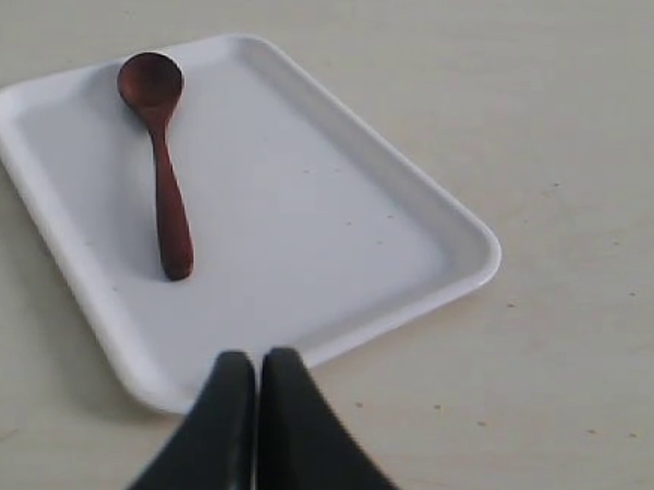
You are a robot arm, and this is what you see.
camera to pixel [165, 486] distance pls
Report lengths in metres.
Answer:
0.078m
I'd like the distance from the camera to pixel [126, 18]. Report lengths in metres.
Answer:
0.523m
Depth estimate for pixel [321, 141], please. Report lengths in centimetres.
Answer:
43.6cm
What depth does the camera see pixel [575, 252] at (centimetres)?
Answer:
39.2cm
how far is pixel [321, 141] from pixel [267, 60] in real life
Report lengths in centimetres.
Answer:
8.9cm
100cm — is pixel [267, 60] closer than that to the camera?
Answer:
yes
